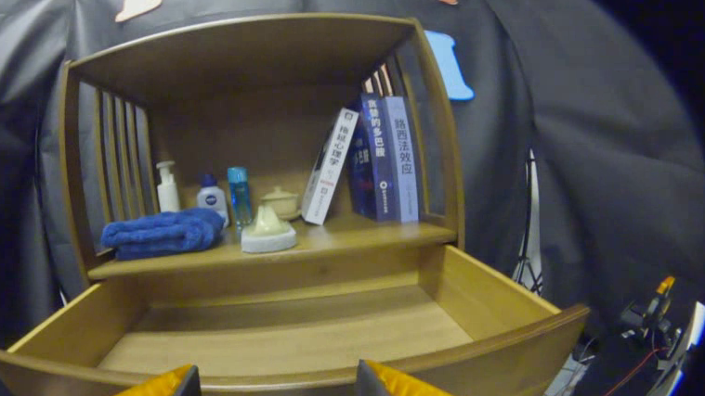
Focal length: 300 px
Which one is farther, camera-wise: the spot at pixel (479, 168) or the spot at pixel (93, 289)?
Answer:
the spot at pixel (479, 168)
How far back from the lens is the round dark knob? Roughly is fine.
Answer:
no round dark knob in this image
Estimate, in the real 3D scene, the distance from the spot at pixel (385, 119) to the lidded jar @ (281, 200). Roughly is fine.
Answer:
11 inches
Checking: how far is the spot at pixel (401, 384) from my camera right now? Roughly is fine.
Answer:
4 inches
